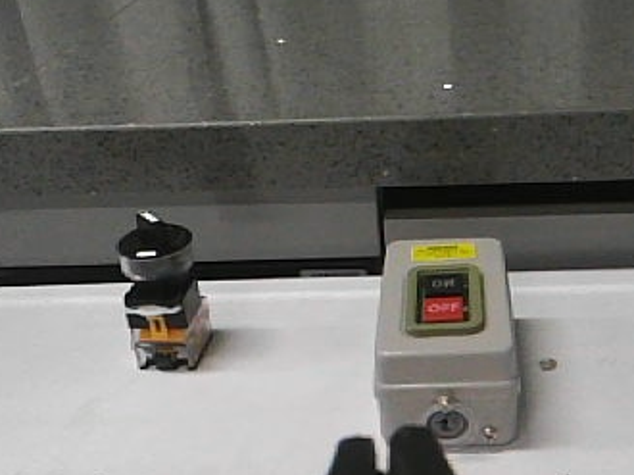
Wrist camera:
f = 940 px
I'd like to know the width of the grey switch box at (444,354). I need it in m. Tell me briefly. Edge to edge, the grey switch box at (444,354) spans 0.055 m.
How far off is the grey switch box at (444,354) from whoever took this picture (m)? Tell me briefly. The estimated depth of the grey switch box at (444,354) from the camera is 0.374 m.
